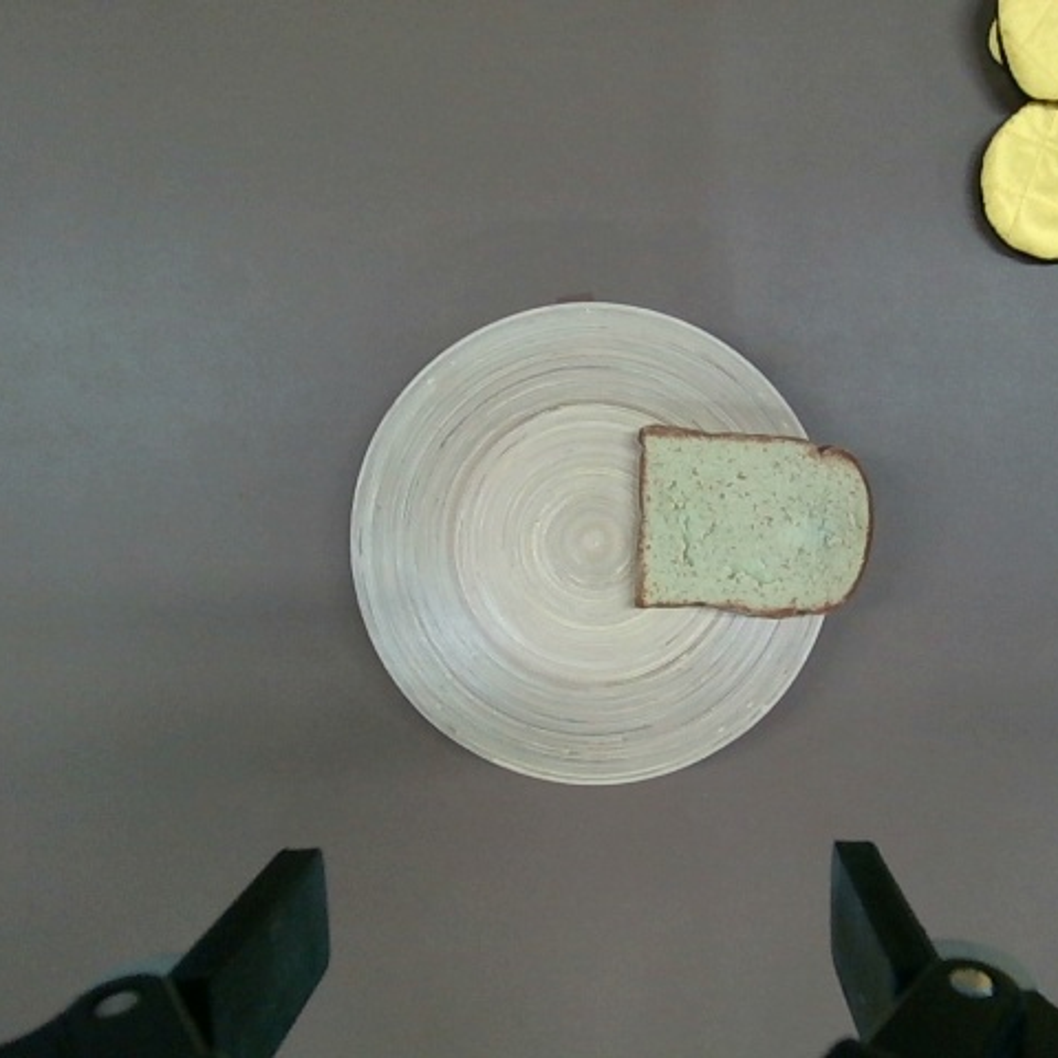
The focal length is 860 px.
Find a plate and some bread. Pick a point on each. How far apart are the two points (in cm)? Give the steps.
Plate: at (519, 552), depth ≈ 56.1 cm
Bread: at (750, 523), depth ≈ 52.1 cm
Gap in the image plane ≈ 14.7 cm
Depth gap = 56.1 − 52.1 = 4.0 cm
Straight-line distance = √(gap in the image plane² + depth gap²) = √(14.7² + 4.0²) = 15.2 cm
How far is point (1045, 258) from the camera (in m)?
0.550
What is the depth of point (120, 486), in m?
0.559
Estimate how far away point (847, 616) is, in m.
0.576
